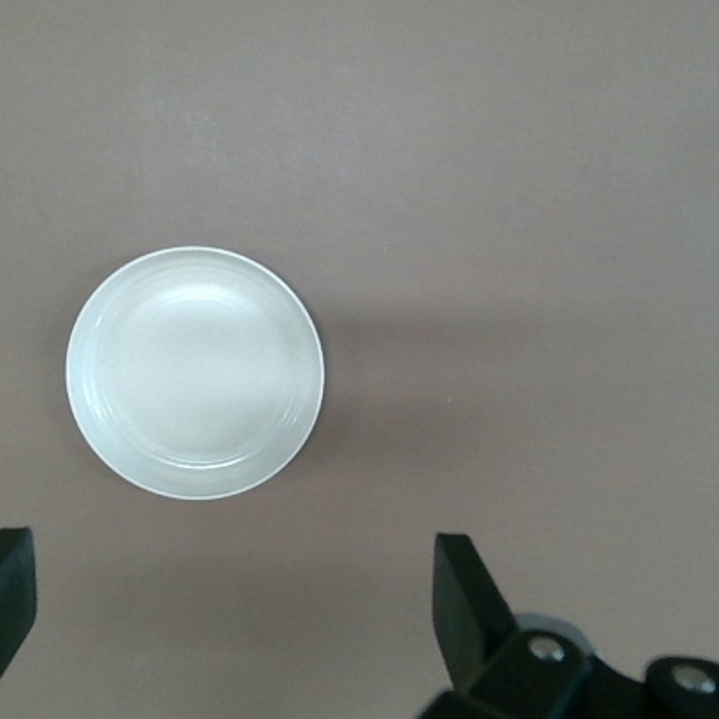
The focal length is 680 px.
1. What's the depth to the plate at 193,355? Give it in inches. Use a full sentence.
The range from the camera to the plate at 193,355 is 21 inches.
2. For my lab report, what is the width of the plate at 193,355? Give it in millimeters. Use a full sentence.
In reality, the plate at 193,355 is 197 millimeters wide.
